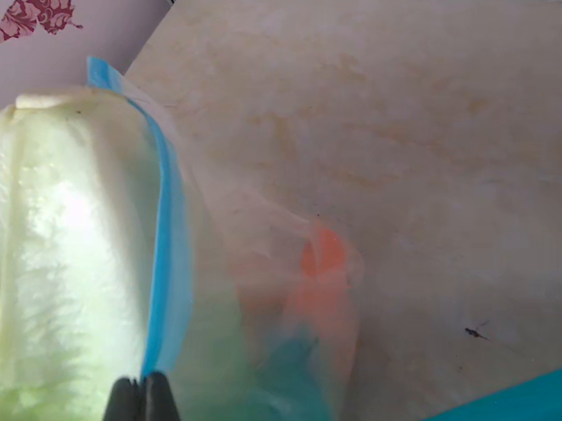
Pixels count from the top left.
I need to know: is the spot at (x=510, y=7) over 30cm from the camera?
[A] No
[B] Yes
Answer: [B] Yes
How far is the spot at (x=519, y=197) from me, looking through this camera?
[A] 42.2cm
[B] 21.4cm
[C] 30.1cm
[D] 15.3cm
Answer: [A] 42.2cm
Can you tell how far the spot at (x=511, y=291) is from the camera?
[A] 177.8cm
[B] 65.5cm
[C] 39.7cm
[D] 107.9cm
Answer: [C] 39.7cm
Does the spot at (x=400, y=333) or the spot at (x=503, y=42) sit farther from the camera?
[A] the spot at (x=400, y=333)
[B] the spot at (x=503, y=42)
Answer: [B] the spot at (x=503, y=42)
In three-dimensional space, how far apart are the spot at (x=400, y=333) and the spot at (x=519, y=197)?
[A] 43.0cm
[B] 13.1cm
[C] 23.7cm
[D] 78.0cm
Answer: [B] 13.1cm
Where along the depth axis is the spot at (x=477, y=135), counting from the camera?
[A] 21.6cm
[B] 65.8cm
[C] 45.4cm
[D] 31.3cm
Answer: [C] 45.4cm
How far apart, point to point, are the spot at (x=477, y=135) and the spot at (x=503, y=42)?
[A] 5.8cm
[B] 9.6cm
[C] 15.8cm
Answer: [B] 9.6cm
